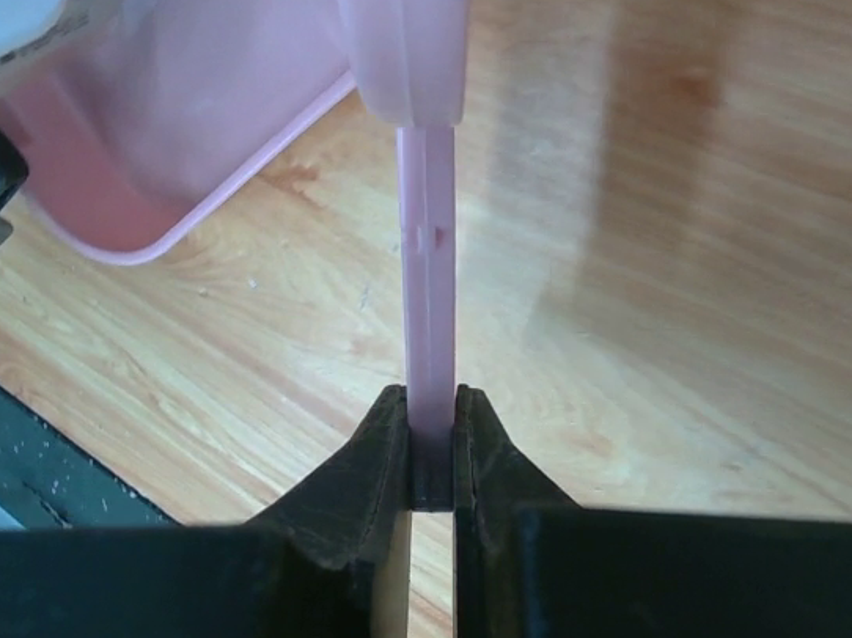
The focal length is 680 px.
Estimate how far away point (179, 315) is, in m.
0.251
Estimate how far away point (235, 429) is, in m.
0.265
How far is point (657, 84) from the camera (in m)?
0.131
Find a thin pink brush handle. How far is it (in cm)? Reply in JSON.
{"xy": [426, 186], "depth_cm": 10.8}
